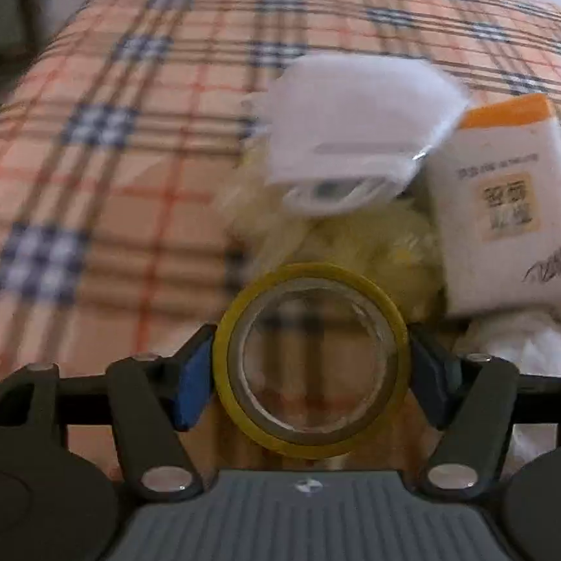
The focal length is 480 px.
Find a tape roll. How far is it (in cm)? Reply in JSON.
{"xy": [376, 312], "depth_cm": 13.7}
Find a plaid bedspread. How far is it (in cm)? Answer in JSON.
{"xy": [78, 245], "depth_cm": 19.3}
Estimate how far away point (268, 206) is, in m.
0.18
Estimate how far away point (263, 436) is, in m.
0.12
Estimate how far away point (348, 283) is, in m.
0.14
